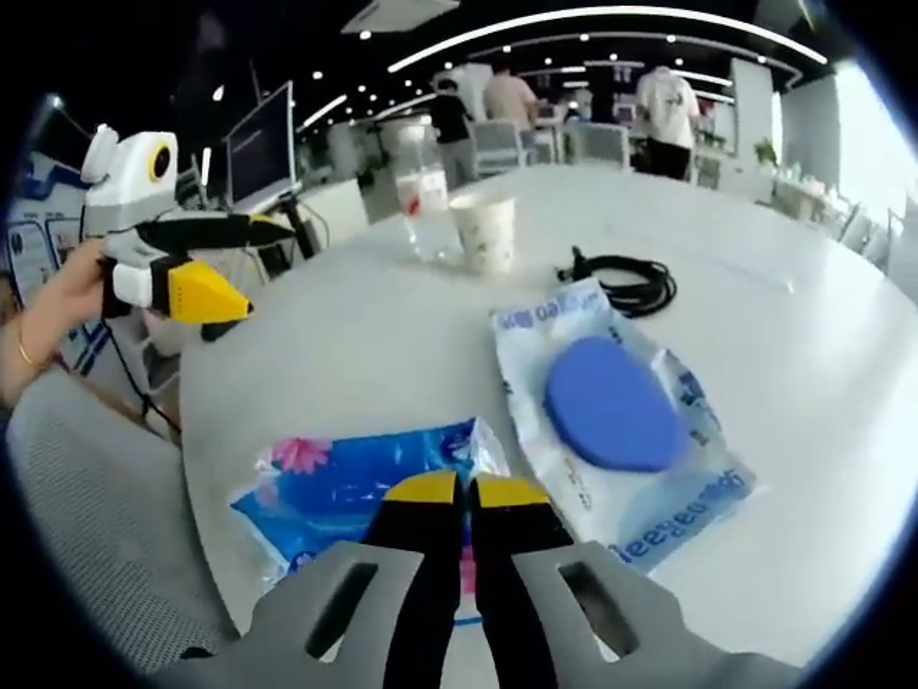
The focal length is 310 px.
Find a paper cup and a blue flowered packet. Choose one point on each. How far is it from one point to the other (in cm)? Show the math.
Paper cup: at (485, 216), depth ≈ 28.1 cm
Blue flowered packet: at (317, 495), depth ≈ 12.9 cm
Difference in the image plane ≈ 22.4 cm
Depth difference = 28.1 - 12.9 = 15.2 cm
Straight-line distance = √(difference in the image plane² + depth difference²) = √(22.4² + 15.2²) = 27.1 cm
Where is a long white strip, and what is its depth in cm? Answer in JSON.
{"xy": [326, 108], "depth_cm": 347.2}
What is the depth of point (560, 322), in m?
0.227
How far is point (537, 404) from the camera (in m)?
0.175
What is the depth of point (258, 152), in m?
0.478
